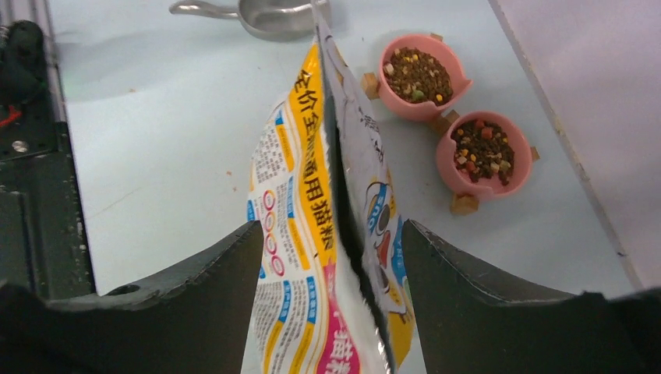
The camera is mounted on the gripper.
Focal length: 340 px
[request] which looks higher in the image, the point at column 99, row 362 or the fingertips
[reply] The fingertips
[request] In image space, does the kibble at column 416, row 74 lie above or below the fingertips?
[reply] Above
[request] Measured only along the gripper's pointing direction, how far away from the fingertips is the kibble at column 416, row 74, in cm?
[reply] Around 36.4 cm
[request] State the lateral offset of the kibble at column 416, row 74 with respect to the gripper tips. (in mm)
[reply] 123 mm right
